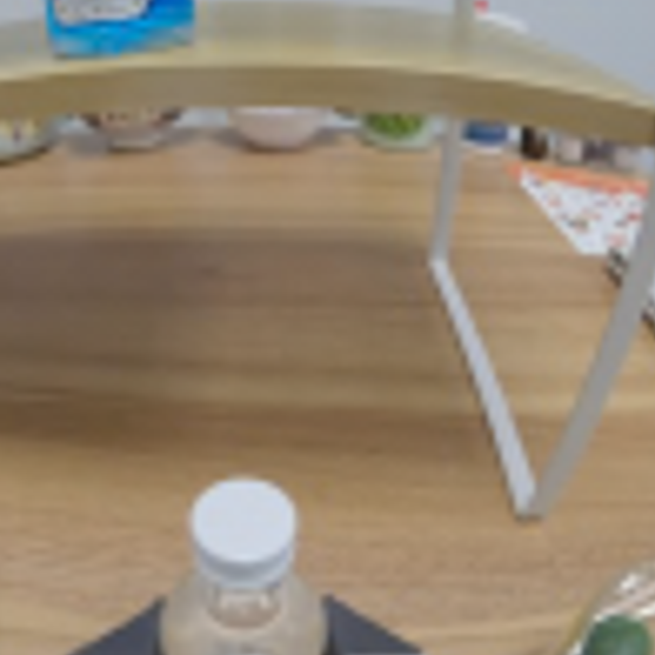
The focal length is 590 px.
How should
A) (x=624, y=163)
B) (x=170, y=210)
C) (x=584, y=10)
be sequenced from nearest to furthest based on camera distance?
(x=170, y=210)
(x=624, y=163)
(x=584, y=10)

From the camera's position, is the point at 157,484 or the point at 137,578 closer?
the point at 137,578

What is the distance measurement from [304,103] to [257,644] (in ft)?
0.367

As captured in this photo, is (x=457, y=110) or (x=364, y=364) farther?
(x=364, y=364)

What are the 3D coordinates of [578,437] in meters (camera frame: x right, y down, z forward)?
(0.087, 0.037, 0.184)

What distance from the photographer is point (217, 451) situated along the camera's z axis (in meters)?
0.235

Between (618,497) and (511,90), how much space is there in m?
0.186

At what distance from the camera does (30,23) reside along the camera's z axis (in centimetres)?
24.1

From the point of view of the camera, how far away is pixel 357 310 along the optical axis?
32.6cm

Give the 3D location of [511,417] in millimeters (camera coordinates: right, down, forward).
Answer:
(87, 42, 263)

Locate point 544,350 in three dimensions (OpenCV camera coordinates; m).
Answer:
(0.121, 0.013, 0.309)

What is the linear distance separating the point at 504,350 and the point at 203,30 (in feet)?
0.723

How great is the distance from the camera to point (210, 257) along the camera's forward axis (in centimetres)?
36.6

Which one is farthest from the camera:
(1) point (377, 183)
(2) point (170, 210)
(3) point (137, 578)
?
(1) point (377, 183)

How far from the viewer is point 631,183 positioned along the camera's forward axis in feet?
1.843

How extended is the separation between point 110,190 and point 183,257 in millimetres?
140

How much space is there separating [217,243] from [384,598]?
26.3 cm

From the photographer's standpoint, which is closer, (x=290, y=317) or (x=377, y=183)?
(x=290, y=317)

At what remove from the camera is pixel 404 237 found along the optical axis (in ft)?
1.333

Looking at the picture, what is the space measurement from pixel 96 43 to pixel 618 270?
36.8 cm

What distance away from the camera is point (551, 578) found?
193mm

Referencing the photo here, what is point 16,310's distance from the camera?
0.303 meters

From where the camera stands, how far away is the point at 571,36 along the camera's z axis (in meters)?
1.774
